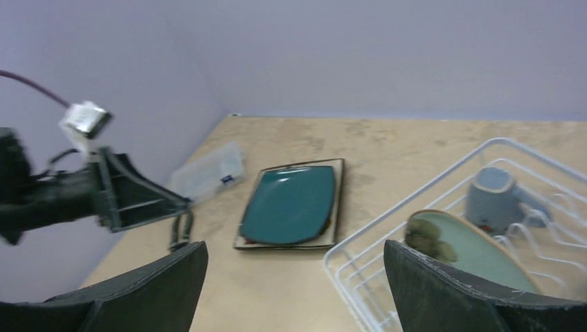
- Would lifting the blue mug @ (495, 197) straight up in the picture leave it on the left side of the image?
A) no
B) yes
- A
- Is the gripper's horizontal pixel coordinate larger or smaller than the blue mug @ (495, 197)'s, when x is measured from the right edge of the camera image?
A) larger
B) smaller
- A
